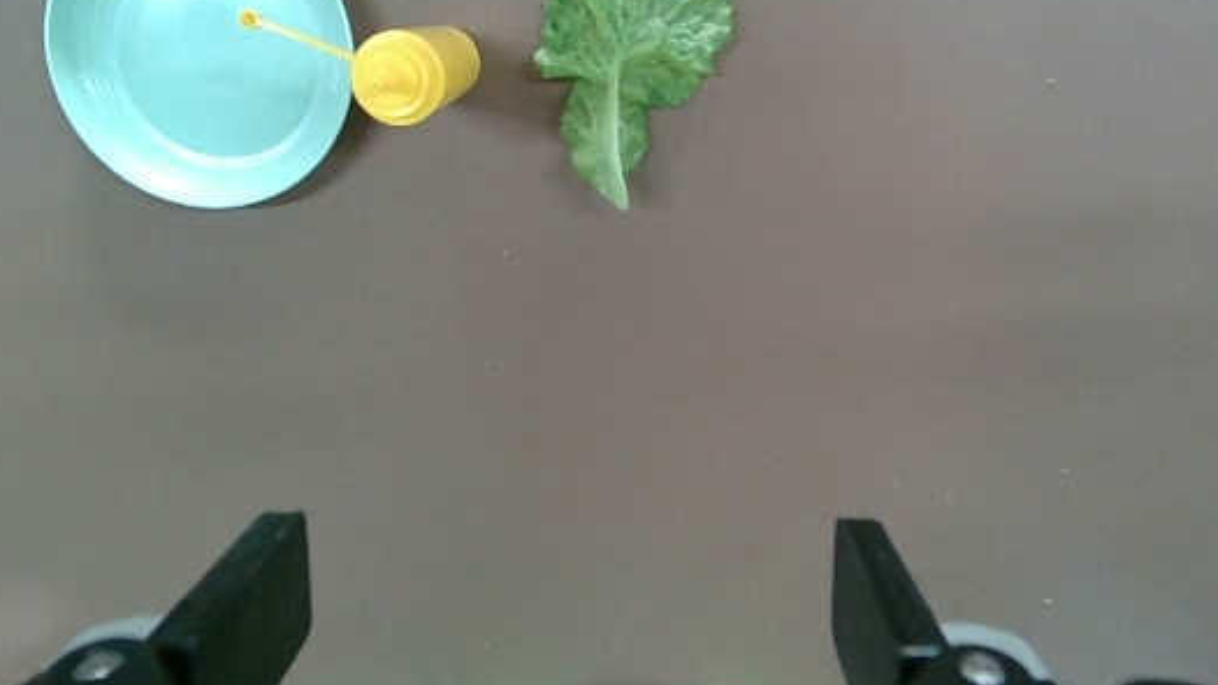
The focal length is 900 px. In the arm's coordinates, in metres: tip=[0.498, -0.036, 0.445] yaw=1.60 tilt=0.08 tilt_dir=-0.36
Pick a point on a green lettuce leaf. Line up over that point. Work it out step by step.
Green lettuce leaf: pixel (636, 29)
Where the gripper would land: (635, 176)
Offset right in the picture ≈ 0.002 m
Offset up in the picture ≈ 0.098 m
Picture right, in the arm's axes = (cos(yaw), sin(yaw)) = (cos(1.60), sin(1.60)) = (-0.029, 1.000)
Picture up, in the arm's axes = (-sin(yaw), cos(yaw)) = (-1.000, -0.029)
Move = offset right × picture right + offset up × picture up = 0.002 × (-0.029, 1.000) + 0.098 × (-1.000, -0.029) = (-0.098, -0.001) m
Goal = tip + move = (0.498, -0.036) + (-0.098, -0.001) = (0.400, -0.037) m
Length of the move = √((-0.098)² + (-0.001)²) = 0.098 m
Lined up already (within 0.02 m)? 0.098 ≥ 0.02, so no
